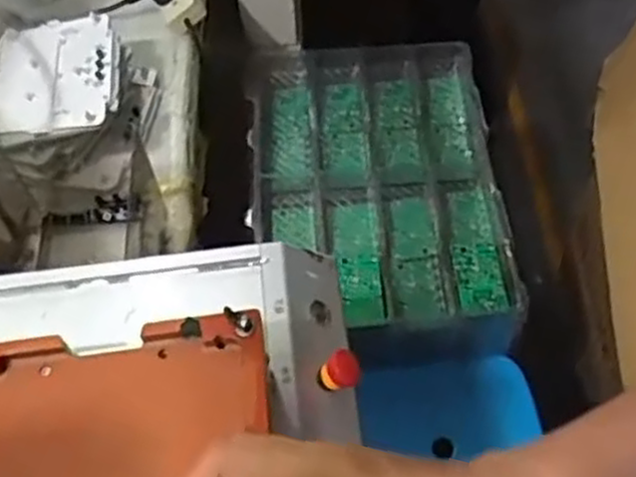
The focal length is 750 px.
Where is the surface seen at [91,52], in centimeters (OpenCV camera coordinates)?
(-25.1, -20.9, 85.7)

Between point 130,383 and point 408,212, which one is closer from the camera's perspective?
point 130,383

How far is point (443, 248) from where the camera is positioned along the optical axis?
1.031m

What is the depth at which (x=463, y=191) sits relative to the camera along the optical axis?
3.516ft

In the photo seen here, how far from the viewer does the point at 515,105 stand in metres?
1.795

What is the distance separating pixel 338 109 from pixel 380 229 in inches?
9.01

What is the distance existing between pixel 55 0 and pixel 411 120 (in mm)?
519

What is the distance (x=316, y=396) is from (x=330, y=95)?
674mm

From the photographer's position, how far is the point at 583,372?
134.1cm

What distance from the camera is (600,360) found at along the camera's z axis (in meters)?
1.255

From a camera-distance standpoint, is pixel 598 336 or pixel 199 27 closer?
pixel 199 27

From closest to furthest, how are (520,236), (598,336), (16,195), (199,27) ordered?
1. (16,195)
2. (199,27)
3. (598,336)
4. (520,236)

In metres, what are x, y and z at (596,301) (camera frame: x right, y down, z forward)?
(0.482, 0.110, 1.273)

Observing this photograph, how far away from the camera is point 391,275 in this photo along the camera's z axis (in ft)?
3.327

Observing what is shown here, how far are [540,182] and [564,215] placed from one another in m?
0.101

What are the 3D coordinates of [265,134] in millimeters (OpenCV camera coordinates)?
(-76, -155, 1119)

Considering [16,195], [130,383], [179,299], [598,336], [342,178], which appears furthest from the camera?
[598,336]

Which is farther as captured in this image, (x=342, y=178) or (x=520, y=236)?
(x=520, y=236)

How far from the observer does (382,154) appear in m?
1.108

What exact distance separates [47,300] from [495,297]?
0.546m

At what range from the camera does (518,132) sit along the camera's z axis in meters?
1.805

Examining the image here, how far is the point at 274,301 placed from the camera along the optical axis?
625 millimetres

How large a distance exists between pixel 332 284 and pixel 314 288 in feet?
0.054
